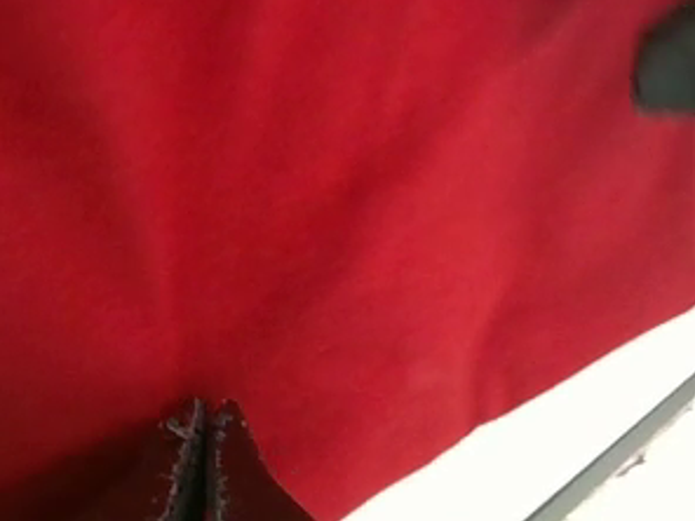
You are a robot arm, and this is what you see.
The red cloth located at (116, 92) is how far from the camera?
Around 12.8cm.
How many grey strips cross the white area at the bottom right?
There is one grey strip.
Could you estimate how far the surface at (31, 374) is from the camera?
Around 12.6cm.
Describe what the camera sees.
A red piece of fabric with soft folds fills most of the view. Dark, blurry parts poke in at the bottom left and the top right corner. At the bottom right there is a bright white surface crossed by a grey strip.
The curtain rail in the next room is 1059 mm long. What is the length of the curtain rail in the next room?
The curtain rail is 1059 mm long.
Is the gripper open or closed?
It looks open, with dark parts set well apart at the bottom left and top right of the view.
